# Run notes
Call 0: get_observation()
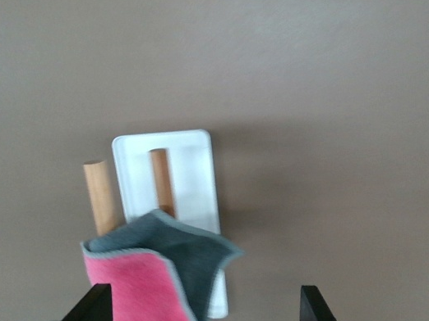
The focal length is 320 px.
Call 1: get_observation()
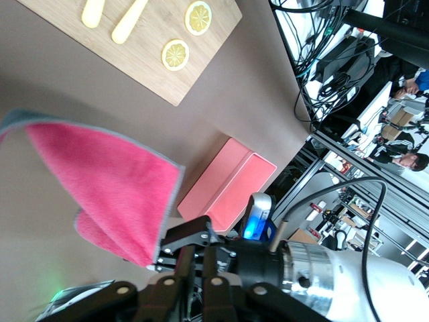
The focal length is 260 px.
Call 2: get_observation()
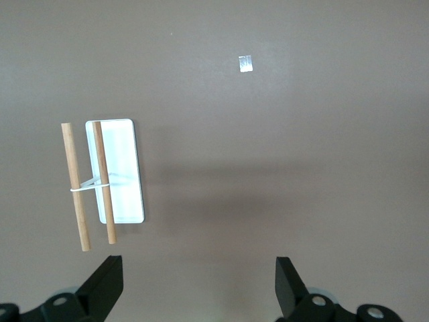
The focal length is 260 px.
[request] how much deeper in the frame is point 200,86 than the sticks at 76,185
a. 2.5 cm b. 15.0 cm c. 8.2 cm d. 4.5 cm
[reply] c
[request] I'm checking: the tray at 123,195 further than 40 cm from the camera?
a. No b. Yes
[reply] b
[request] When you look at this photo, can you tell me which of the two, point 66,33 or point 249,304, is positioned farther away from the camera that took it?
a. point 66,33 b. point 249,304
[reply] b
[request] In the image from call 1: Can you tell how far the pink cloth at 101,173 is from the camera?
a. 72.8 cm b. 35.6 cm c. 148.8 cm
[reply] b
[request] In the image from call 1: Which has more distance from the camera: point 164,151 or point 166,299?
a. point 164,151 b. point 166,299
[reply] a
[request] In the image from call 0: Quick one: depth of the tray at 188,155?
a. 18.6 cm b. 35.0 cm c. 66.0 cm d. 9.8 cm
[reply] b
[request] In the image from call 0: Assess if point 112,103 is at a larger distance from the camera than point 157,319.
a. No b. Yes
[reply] b
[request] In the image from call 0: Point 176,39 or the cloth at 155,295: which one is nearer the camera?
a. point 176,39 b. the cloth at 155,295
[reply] b
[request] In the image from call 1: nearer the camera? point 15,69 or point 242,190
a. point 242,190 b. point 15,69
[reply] b
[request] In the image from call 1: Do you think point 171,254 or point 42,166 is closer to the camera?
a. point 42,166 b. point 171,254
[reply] b
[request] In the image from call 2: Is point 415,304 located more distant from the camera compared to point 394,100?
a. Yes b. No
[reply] a
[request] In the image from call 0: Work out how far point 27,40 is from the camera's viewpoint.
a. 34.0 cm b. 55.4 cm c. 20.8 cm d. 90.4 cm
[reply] a
